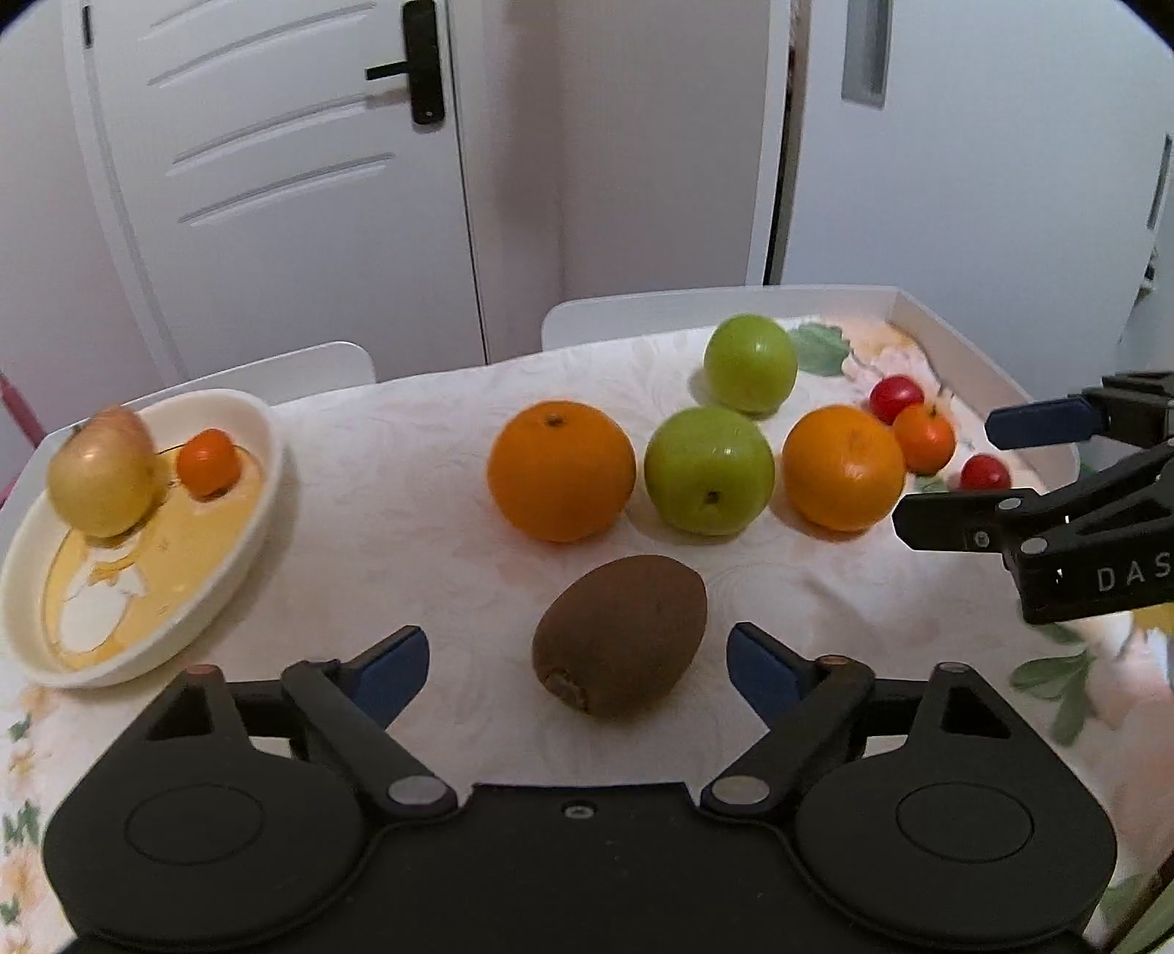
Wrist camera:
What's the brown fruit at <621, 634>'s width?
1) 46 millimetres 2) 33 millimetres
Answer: 1
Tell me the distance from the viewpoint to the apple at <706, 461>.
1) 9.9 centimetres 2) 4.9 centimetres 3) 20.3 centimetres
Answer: 3
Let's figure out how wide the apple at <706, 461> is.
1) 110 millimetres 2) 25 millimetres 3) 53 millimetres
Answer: 3
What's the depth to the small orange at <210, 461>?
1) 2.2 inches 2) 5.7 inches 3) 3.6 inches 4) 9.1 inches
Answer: 4
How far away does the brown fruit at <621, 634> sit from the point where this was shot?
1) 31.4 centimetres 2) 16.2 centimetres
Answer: 2
